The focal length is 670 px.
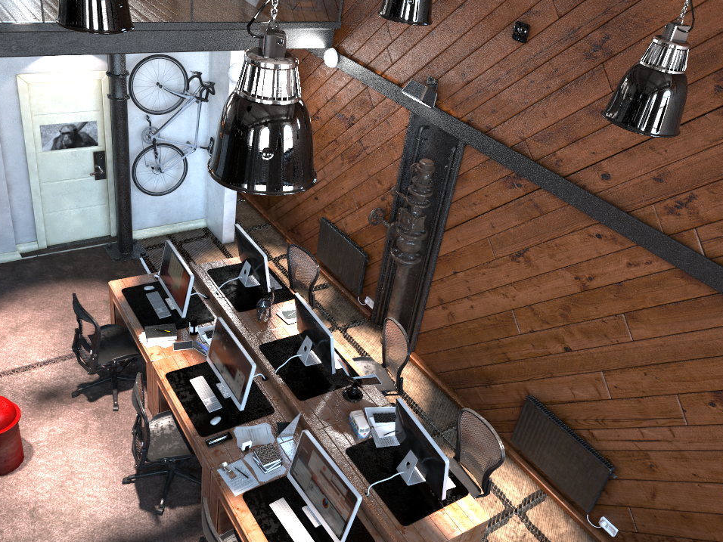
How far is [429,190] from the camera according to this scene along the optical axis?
22.9 ft

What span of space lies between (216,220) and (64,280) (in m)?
2.16

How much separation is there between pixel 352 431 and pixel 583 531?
238 cm

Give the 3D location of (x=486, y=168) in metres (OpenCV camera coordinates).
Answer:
(1.17, -0.97, 6.29)

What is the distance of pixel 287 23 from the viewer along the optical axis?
7264mm

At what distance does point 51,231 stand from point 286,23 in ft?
13.3

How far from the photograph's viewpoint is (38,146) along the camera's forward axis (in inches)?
313

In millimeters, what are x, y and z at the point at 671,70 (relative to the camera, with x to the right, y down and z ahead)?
(1679, -1086, 3631)

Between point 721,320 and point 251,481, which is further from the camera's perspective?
point 251,481

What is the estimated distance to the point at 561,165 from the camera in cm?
559

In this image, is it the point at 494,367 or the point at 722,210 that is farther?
the point at 494,367

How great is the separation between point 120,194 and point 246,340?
3.11 m

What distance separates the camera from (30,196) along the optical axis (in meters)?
8.20

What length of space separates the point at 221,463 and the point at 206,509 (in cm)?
76

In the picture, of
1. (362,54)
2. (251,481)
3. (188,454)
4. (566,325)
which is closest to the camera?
(251,481)

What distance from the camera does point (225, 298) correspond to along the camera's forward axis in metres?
7.08

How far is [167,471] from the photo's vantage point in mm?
5886

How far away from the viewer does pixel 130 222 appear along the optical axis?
8.58 meters

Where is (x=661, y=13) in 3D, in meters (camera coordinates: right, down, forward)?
(2.08, -1.79, 4.65)

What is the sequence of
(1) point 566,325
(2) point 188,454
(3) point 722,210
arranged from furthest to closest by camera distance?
(1) point 566,325 > (2) point 188,454 > (3) point 722,210

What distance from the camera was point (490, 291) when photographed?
21.6ft

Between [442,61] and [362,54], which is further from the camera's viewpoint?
[362,54]

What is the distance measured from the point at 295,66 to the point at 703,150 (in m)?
3.36
